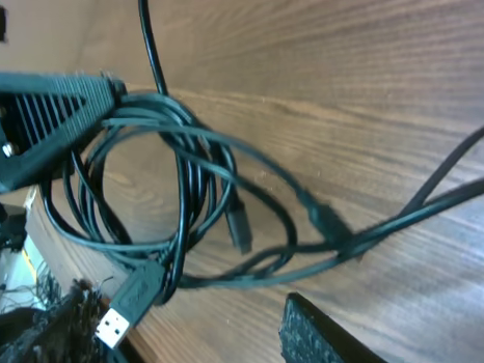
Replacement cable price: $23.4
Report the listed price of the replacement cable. $23.4
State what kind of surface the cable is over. A brown wood-grain surface
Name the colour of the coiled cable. Black
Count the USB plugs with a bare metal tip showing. There is one USB plug with a bare metal tip showing.
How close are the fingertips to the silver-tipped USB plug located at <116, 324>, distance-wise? around 0.078 metres
